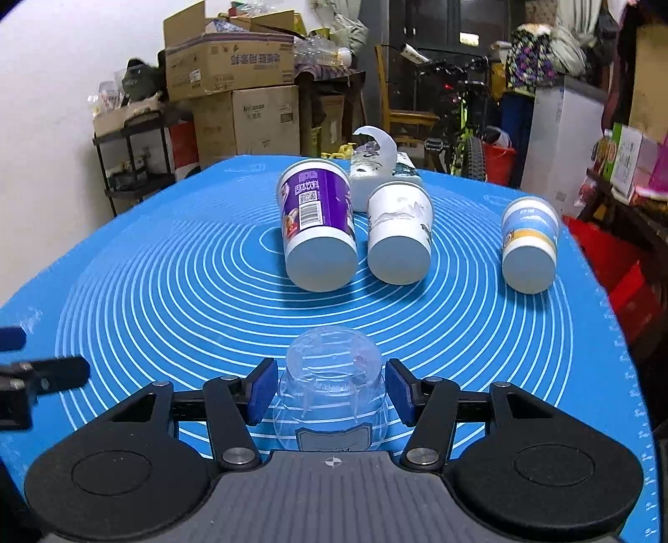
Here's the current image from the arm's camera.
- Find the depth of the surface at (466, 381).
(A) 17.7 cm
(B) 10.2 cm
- A
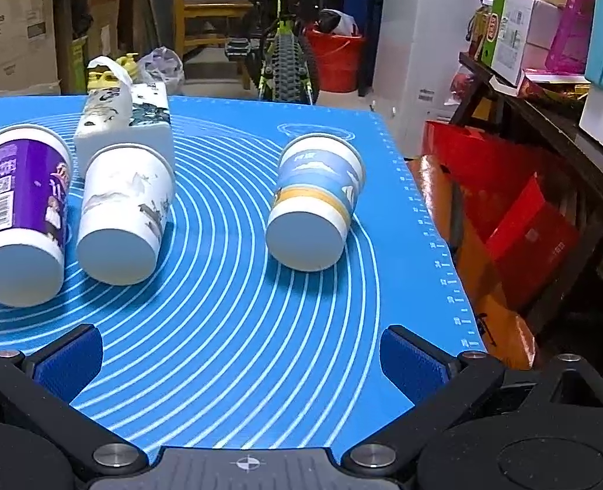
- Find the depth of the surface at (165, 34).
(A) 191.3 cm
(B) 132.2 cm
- A
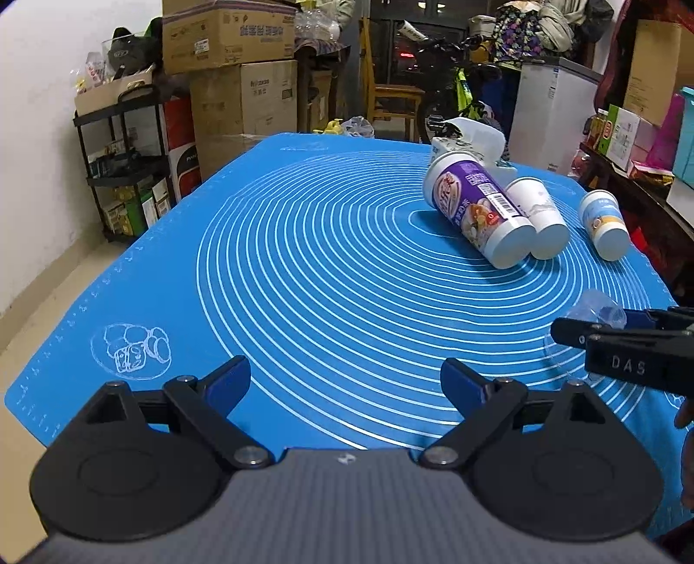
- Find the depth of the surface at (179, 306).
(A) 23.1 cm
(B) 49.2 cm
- A
